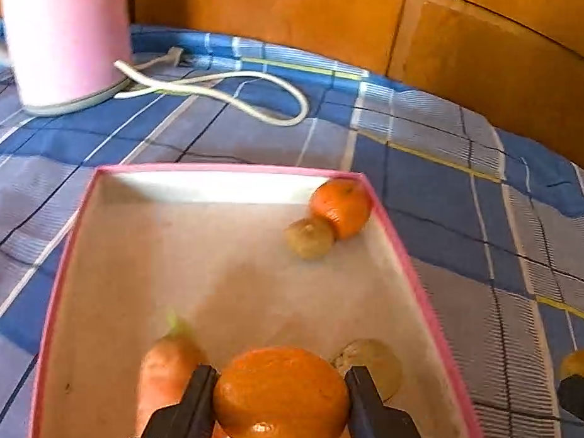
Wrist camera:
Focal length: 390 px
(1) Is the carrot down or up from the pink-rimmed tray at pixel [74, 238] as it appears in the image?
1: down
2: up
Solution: 1: down
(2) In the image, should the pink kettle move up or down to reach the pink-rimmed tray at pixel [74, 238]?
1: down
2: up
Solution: 1: down
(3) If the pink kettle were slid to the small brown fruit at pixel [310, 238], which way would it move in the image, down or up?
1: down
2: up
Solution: 1: down
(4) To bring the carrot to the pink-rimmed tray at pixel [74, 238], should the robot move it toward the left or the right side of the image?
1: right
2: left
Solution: 2: left
